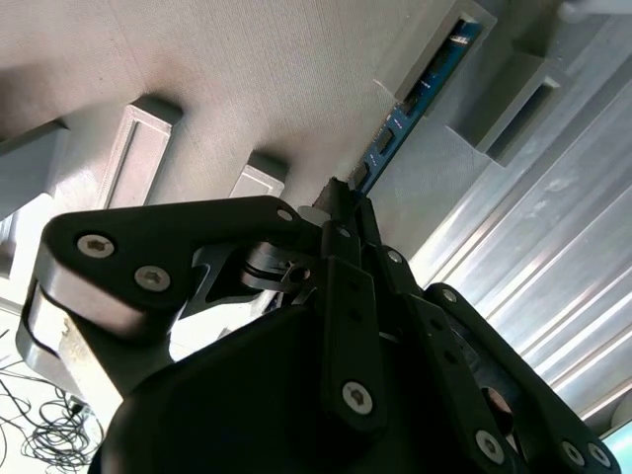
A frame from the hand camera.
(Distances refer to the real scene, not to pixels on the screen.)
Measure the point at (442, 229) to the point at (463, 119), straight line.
Roughly 5.5 cm
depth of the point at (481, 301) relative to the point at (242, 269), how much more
Roughly 10.1 cm
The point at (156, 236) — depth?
Roughly 8.7 cm
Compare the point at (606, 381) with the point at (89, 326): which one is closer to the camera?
The point at (89, 326)
